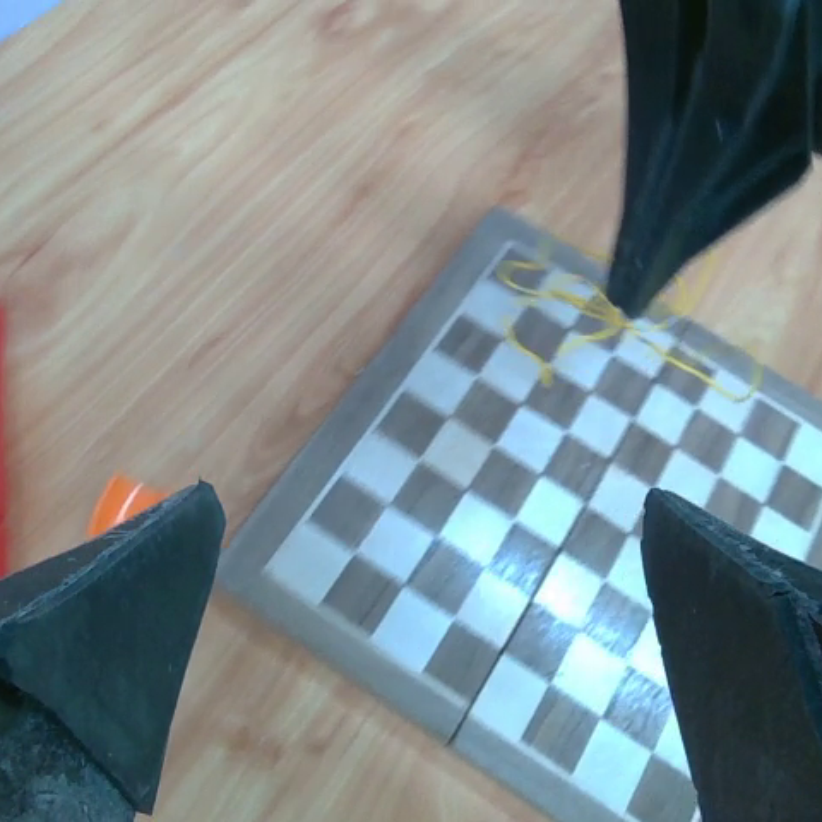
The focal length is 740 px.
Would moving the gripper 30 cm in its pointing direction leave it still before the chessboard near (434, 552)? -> No.
